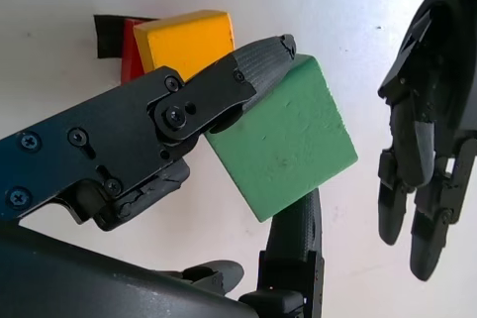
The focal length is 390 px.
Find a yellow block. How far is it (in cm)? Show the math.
Location: (186, 37)
Opposite edges: (140, 57), (233, 37)
Size in the image = √((233 − 140)² + (57 − 37)²) = 95 px
True size ≈ 5.5 cm
Depth = focal length × true size ÷ size in the image = 390 × 5.5 ÷ 95 = 22.6 cm
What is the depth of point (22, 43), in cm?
27.0
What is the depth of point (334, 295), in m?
0.51
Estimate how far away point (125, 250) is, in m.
0.38
